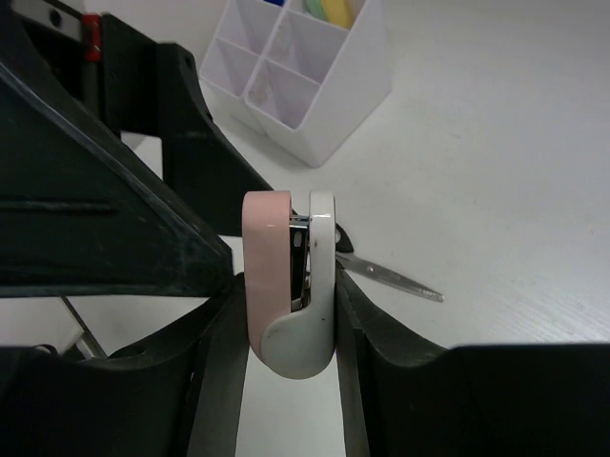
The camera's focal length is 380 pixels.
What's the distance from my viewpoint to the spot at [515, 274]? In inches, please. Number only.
12.7

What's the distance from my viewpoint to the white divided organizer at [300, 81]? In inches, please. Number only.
15.3

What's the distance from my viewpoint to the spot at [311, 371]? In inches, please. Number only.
5.1

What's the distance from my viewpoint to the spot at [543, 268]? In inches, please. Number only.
12.5

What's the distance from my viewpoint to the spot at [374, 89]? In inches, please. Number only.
16.7

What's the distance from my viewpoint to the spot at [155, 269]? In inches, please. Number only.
4.0

